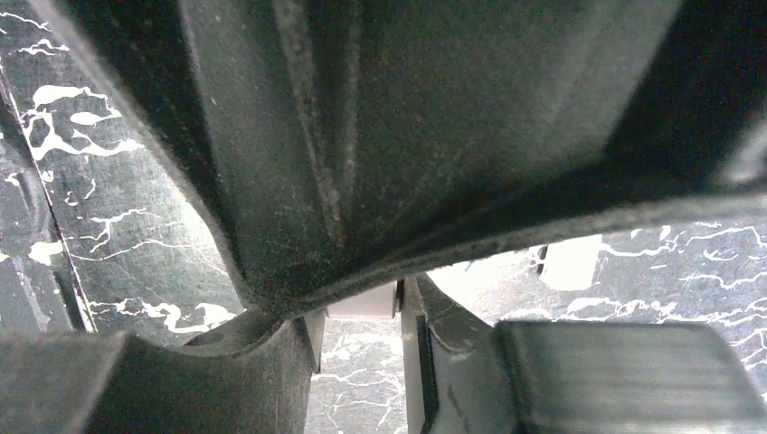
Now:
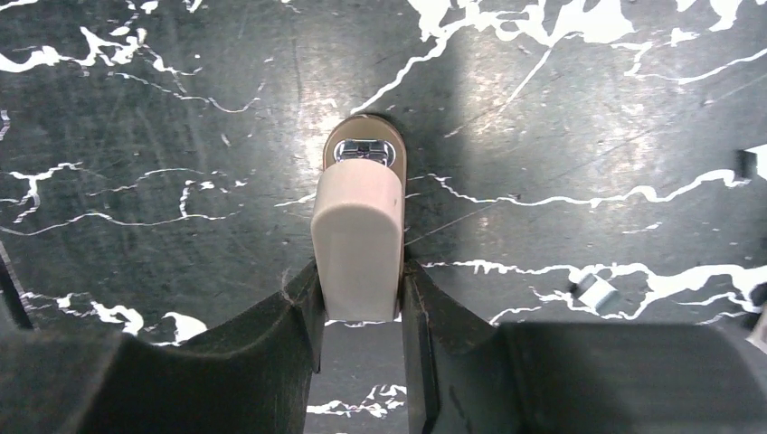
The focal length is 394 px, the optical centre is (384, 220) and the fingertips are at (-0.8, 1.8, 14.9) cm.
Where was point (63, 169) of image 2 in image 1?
[132, 214]
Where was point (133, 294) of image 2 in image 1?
[175, 294]
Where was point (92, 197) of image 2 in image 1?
[151, 230]
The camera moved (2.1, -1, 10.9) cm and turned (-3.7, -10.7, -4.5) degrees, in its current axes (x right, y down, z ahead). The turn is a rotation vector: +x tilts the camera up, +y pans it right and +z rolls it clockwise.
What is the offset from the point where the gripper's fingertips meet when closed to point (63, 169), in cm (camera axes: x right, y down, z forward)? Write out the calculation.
Match in image 1: (132, 214)
Lens distortion: small
Without the rotation = (132, 214) rotated by (3.7, 10.7, 4.5) degrees = (227, 175)
Shift in x = 227 − 63 = 164 px
Pixels from centre = 227 − 384 = -157 px
Depth = (focal length × move right − pixels from centre × move ahead) ÷ shift = (394 × 2.1 − (-157) × 10.9) ÷ 164 = (827.4 − (-1711.3)) ÷ 164 = 2538.7 ÷ 164 = 15.5 cm
Right of the camera ≈ -12.8 cm
Down from the camera ≈ -2.1 cm
From the fingertips = (right, down, depth) − fingertips = (-12.8, -2.1, 15.5) − (-0.8, 1.8, 14.9) = (-12.0, -3.9, 0.6) cm
Between the fingers? no
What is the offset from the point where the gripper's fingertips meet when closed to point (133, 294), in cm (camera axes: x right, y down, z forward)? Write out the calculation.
Match in image 1: (175, 294)
Lens distortion: small
Without the rotation = (175, 294) rotated by (3.7, 10.7, 4.5) degrees = (259, 251)
Shift in x = 259 − 133 = 126 px
Pixels from centre = 259 − 384 = -125 px
Depth = (focal length × move right − pixels from centre × move ahead) ÷ shift = (394 × 2.1 − (-125) × 10.9) ÷ 126 = (827.4 − (-1362.5)) ÷ 126 = 2189.9 ÷ 126 = 17.4 cm
Right of the camera = (x − centre x) × depth ÷ focal length = (133 − 384) × 17.4 ÷ 394 = -11.1 cm
Down from the camera = (y − centre y) × depth ÷ focal length = (294 − 220) × 17.4 ÷ 394 = 3.3 cm
From the fingertips = (right, down, depth) − fingertips = (-11.1, 3.3, 17.4) − (-0.8, 1.8, 14.9) = (-10.3, 1.5, 2.5) cm
Between the fingers? no
